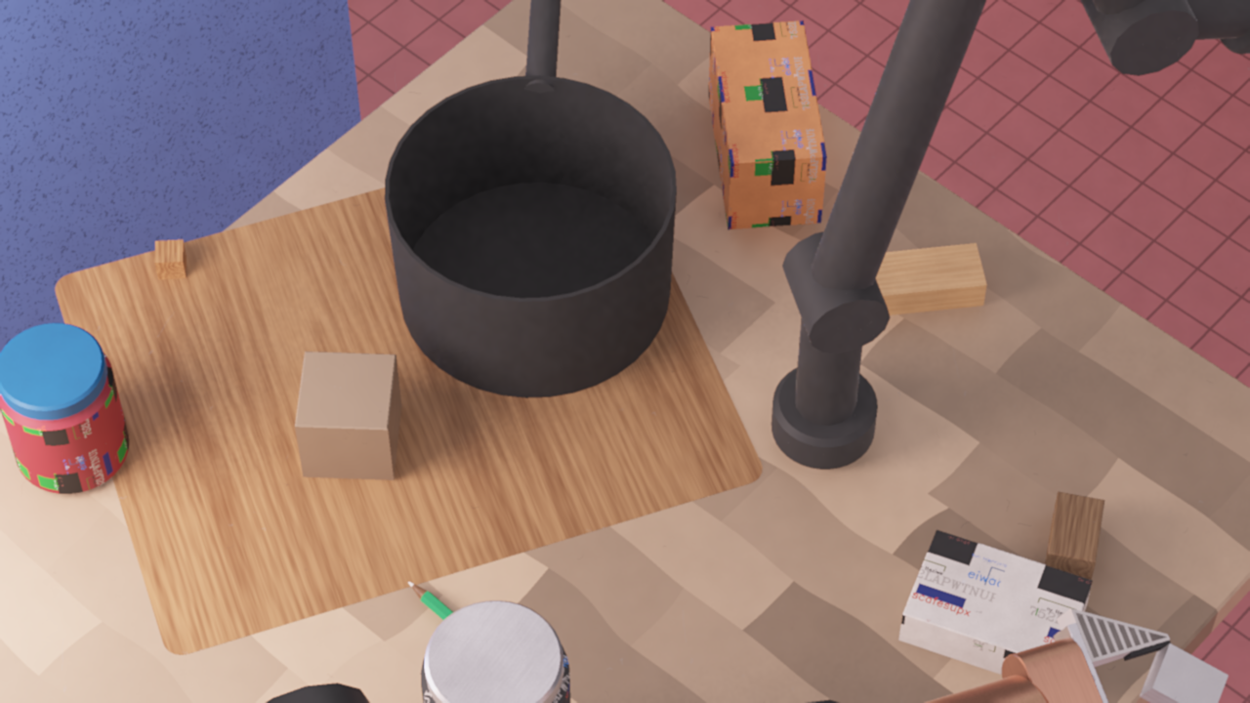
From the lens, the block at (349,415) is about 6.4 ft away.
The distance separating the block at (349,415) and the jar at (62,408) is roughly 0.6 ft.
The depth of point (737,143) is 6.8 ft.
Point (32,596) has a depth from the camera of 6.3 ft.
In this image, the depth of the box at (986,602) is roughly 6.2 ft.
